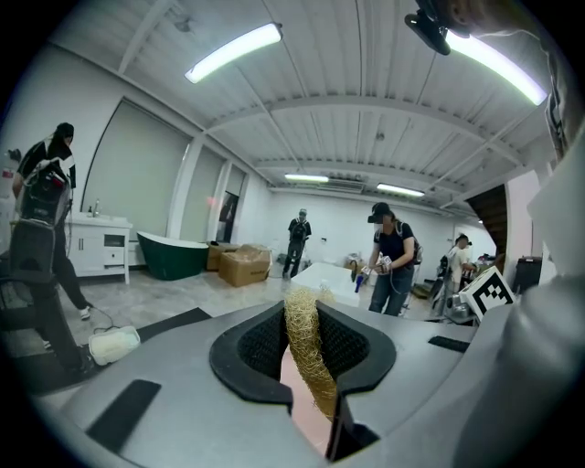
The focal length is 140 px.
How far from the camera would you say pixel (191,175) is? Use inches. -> about 86.8in
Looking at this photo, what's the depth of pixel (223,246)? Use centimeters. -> about 257.2cm
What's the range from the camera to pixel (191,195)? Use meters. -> about 2.408m
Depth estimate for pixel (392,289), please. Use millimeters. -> about 1168mm
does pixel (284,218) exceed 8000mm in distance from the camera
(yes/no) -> no
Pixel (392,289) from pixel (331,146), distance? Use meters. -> about 2.684m
